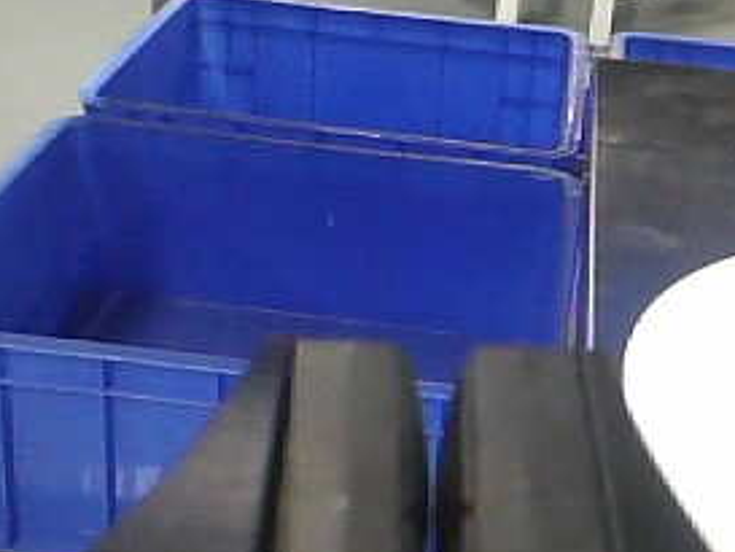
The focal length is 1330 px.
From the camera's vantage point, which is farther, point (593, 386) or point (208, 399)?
point (208, 399)

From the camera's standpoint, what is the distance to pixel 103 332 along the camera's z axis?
112.6 cm

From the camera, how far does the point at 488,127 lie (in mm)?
1355

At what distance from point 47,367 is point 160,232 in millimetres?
335

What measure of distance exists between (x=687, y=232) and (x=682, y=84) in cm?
14.1

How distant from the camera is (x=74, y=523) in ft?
2.912

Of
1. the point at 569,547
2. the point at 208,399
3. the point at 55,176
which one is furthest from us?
the point at 55,176

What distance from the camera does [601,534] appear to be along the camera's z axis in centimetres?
9.0

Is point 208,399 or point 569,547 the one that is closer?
point 569,547

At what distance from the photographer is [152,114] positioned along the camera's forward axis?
1126mm

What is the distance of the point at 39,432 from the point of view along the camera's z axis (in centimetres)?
85.3

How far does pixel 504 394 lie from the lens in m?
0.105

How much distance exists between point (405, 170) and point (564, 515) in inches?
39.10

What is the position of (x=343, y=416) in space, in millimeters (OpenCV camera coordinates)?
(-2, 11, 105)

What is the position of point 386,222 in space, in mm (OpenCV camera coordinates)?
(15, -44, 1105)

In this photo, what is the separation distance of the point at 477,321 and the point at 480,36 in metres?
0.327

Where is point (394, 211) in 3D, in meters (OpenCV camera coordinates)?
(0.022, -0.053, 1.098)

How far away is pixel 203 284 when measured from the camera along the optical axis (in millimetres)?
1163

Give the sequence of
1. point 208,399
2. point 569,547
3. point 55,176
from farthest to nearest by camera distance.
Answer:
point 55,176
point 208,399
point 569,547

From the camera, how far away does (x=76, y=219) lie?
44.38 inches

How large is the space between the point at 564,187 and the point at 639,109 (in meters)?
0.519

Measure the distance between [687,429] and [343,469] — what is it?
0.268m
